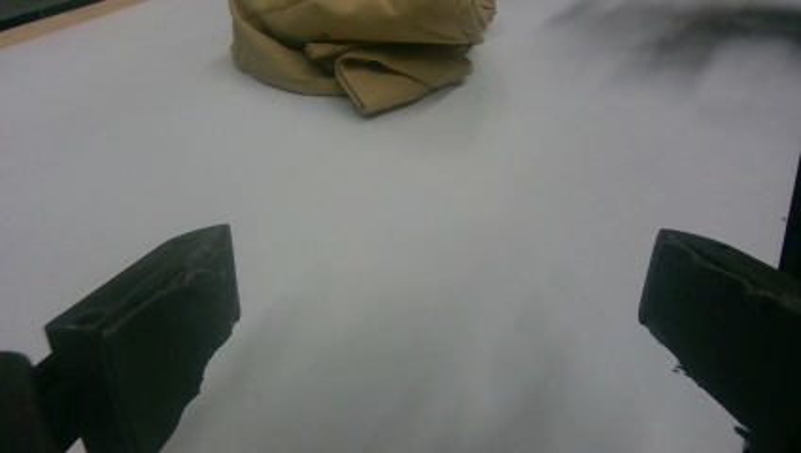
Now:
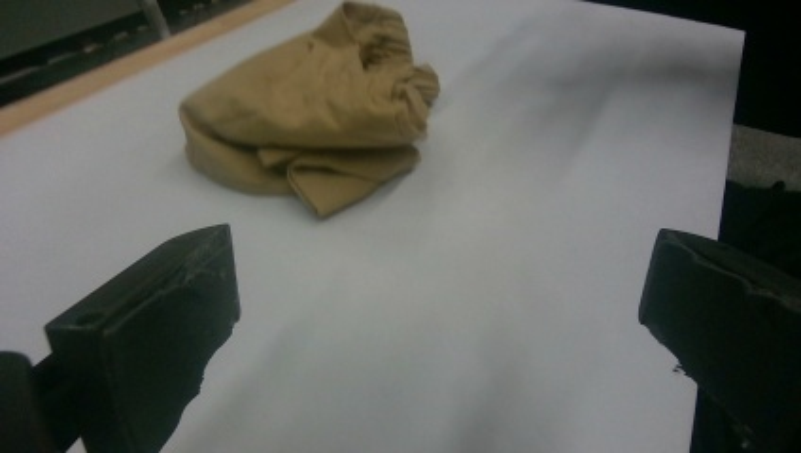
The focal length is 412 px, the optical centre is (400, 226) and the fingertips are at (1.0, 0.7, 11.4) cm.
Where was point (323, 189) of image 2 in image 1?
[371, 86]
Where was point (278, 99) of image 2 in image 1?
out of view
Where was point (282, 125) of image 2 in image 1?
[335, 9]
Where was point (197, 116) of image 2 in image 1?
[247, 5]
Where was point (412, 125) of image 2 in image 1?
[476, 16]
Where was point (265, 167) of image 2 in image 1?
[313, 60]
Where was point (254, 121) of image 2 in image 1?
[305, 7]
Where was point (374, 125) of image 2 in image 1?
[434, 11]
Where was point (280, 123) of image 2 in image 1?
[333, 7]
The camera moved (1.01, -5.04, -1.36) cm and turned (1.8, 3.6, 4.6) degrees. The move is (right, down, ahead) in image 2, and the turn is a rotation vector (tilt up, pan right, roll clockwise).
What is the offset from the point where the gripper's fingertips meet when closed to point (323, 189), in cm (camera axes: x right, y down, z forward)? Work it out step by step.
In image 1: (371, 86)
Lens distortion: small
With the camera's turn undone = (371, 86) rotated by (-1.8, -3.6, -4.6) degrees = (335, 103)
Shift in y = 103 - 189 = -86 px
Pixels from centre = 103 - 226 = -123 px
Depth = (focal length * move down - pixels from centre * move ahead) / shift = (412 * (-5.04) - (-123) * (-1.36)) / (-86) = (-2076.48 - 167.28) / (-86) = -2243.76 / (-86) = 26.1 cm
Right of the camera = (x - centre x) * depth / focal length = (323 - 400) * 26.1 / 412 = -4.9 cm
Down from the camera = (y - centre y) * depth / focal length = (189 - 226) * 26.1 / 412 = -2.3 cm
Offset = (right, down, depth) - fingertips = (-4.9, -2.3, 26.1) - (1.0, 0.7, 11.4) = (-5.9, -3.0, 14.7) cm
Between the fingers? no
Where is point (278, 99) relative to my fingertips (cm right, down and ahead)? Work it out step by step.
In image 1: out of view, so can't triangulate
Depth by eye ≈ 26.3 cm
Right of the camera = (x - centre x) * depth / focal length = (278 - 400) * 26.3 / 412 = -7.8 cm
Down from the camera = (y - centre y) * depth / focal length = (99 - 226) * 26.3 / 412 = -8.1 cm
Offset = (right, down, depth) - fingertips = (-7.8, -8.1, 26.3) - (1.0, 0.7, 11.4) = (-8.8, -8.8, 14.9) cm
Between the fingers? no
